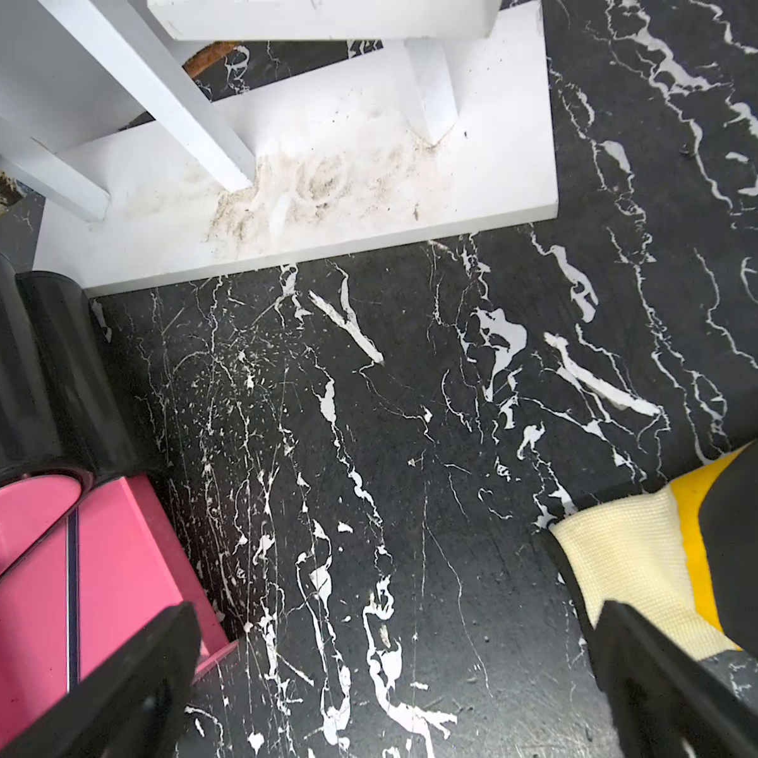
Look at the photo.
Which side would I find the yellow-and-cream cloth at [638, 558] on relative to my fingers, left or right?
right
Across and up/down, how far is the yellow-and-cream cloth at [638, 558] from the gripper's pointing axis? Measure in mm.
right: 120 millimeters; down: 80 millimeters
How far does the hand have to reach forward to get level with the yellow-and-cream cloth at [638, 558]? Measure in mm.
approximately 93 millimeters
